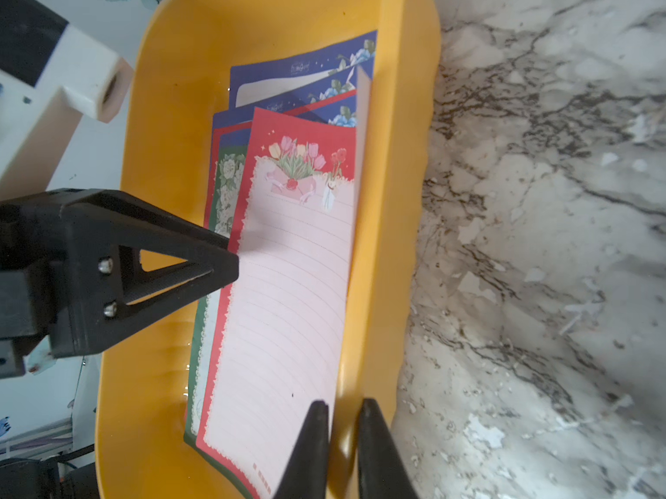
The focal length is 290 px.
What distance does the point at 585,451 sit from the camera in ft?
0.354

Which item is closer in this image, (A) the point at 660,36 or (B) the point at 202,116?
(A) the point at 660,36

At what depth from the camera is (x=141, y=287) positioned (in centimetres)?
14.0

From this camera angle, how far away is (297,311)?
17.3 centimetres

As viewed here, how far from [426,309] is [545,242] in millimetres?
58

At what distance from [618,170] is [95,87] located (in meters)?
0.208

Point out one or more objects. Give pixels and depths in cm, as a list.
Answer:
- storage box [168, 115]: 22.4 cm

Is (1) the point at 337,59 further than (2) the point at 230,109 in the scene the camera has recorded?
No

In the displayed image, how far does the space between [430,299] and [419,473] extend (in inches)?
3.22

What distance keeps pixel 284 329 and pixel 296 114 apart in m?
0.127

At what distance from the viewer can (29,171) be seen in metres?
0.125

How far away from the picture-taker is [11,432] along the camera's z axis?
0.507m

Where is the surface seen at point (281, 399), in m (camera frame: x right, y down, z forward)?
(-0.031, 0.086, 0.179)

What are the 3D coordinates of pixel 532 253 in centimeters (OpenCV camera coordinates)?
(8.4, 0.1, 12.2)

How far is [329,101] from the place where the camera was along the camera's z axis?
0.174 m

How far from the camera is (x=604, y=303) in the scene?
4.24 inches

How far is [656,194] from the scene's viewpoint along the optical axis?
0.332ft

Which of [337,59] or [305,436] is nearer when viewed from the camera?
[305,436]
